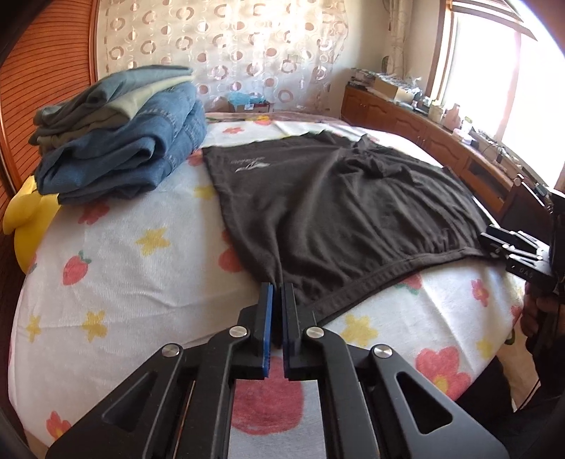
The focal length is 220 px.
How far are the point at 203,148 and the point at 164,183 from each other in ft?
0.28

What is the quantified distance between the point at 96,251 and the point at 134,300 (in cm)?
7.3

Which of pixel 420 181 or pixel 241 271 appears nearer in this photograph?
pixel 241 271

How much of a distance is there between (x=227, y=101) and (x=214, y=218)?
6.588ft

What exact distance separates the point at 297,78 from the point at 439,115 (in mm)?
1343

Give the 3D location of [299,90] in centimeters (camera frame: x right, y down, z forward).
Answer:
(22.5, -144.7, 179.1)

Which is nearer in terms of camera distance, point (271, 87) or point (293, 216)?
point (293, 216)

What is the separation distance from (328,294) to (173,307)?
0.338 feet

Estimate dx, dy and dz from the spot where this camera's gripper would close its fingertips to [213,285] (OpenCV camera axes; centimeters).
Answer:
(-4.3, -0.3, 1.3)

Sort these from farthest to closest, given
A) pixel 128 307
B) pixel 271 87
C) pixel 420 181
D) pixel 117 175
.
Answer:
pixel 271 87, pixel 420 181, pixel 117 175, pixel 128 307

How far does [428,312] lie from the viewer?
140mm

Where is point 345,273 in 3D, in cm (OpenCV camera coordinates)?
(5.1, 2.6, 15.7)

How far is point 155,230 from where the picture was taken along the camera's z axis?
0.17 m

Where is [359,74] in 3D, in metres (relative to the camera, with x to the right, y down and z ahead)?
(0.838, -1.656, 1.652)

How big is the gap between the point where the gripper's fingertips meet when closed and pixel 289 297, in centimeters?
2.7

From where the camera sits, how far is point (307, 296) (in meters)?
0.14

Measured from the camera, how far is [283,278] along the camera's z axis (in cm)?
14.8

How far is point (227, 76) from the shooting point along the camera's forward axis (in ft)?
5.11

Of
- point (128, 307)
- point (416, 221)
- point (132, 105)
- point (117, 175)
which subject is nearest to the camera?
point (128, 307)

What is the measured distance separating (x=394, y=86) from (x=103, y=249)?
2.14m

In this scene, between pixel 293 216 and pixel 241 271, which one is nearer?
pixel 241 271

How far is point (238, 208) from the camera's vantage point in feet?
0.63

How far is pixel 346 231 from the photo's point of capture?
189mm

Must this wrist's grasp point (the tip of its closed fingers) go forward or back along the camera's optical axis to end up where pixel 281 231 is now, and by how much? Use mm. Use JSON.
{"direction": "forward", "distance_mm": 47}

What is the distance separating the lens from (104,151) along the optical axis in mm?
149

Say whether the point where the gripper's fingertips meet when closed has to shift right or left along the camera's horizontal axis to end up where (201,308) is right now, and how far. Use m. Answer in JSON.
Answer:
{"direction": "left", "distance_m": 0.048}

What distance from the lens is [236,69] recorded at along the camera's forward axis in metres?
1.53
